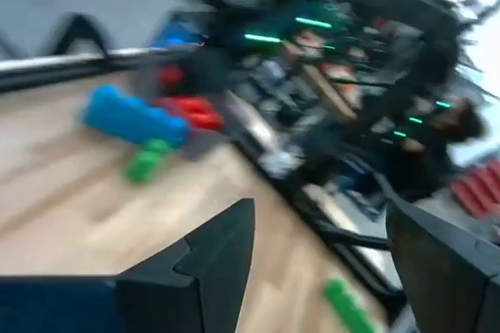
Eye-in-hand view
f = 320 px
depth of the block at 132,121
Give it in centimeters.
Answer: 43.3
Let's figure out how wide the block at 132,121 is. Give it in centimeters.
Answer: 6.0
